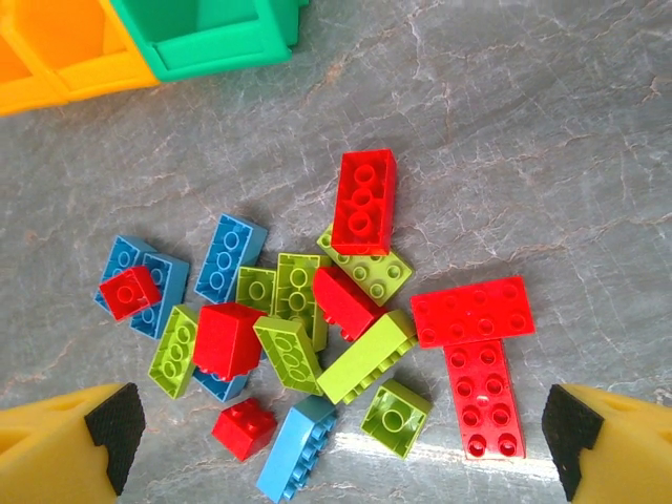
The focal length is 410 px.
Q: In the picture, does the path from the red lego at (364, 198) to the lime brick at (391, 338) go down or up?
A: Down
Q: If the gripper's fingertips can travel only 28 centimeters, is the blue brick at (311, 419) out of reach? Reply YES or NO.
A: NO
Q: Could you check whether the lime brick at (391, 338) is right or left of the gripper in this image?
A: Right
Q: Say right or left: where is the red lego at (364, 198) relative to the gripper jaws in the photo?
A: Right
